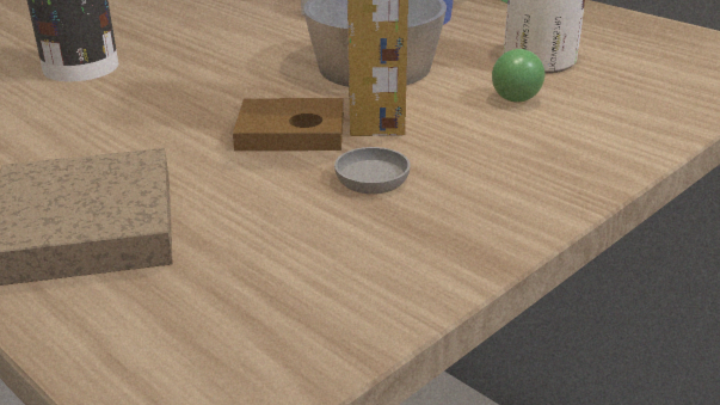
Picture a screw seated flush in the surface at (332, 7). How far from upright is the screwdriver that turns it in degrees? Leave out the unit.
79
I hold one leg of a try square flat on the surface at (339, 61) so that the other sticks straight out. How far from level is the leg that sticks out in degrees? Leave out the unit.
13
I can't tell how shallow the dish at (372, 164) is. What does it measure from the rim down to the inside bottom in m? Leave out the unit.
0.009
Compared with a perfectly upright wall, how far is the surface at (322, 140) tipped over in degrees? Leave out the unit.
0
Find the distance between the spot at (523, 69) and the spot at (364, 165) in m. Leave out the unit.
0.165
